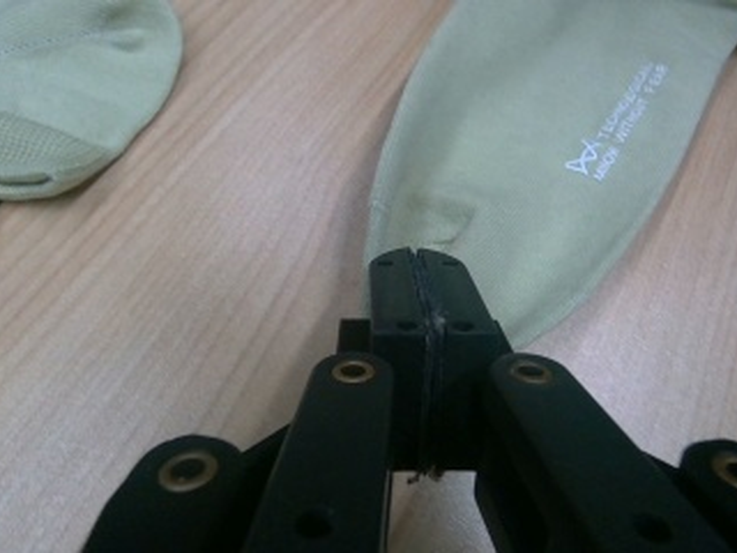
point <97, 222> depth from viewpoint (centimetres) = 12.2
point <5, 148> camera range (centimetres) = 12.0
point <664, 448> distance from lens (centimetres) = 10.3
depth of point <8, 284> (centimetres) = 11.4
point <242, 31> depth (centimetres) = 15.1
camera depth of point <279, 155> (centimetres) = 13.2
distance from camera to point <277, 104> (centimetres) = 13.9
